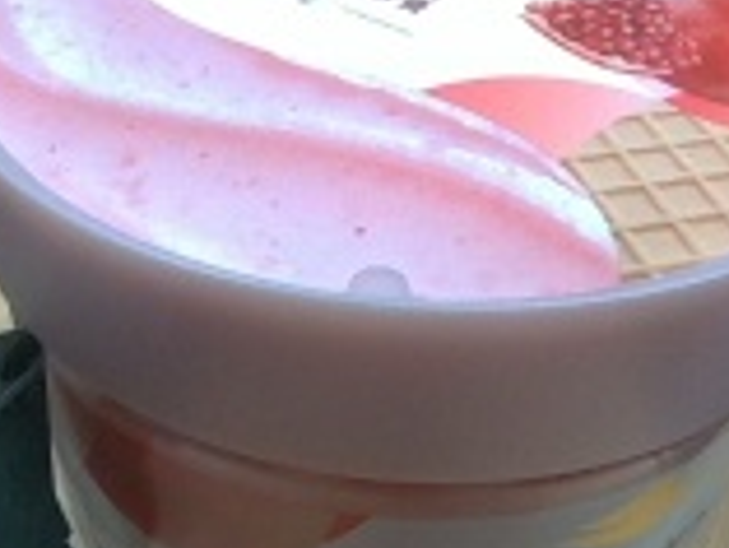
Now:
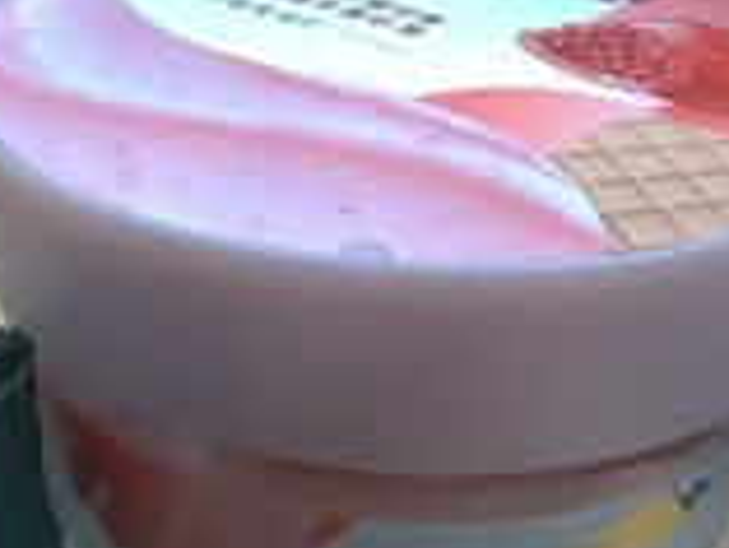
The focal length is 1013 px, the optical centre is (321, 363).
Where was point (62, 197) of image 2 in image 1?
moved
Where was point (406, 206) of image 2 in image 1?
moved
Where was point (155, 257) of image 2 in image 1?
moved
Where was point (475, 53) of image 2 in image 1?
moved
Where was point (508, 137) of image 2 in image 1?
moved
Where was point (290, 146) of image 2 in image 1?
moved
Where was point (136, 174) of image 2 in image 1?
moved
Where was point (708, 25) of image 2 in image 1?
moved
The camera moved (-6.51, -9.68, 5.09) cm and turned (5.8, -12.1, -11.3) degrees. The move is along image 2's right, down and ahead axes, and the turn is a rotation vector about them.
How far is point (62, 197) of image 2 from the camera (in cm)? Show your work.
Match in image 1: it moved, so can't triangulate
Depth ~ 7.1 cm
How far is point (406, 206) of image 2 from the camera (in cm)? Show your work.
Match in image 1: it moved, so can't triangulate
Depth ~ 6.9 cm
